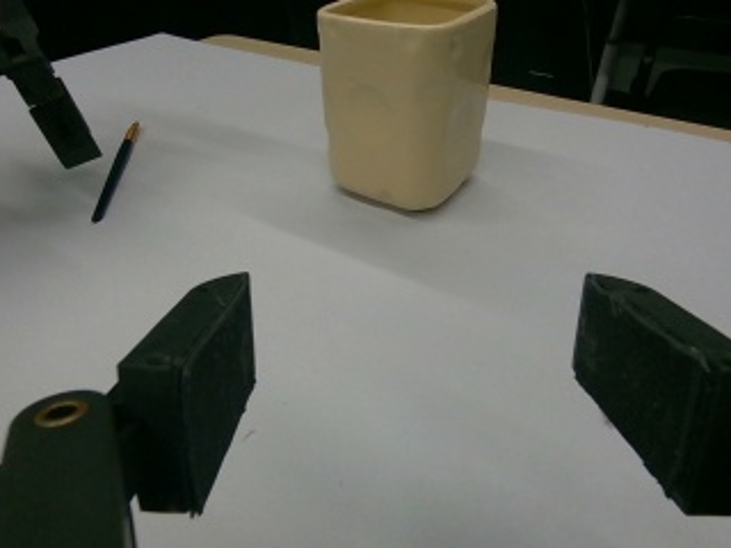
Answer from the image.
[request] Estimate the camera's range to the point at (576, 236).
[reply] about 291 mm
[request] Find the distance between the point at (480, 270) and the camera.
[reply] about 269 mm
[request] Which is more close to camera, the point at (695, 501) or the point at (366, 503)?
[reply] the point at (695, 501)
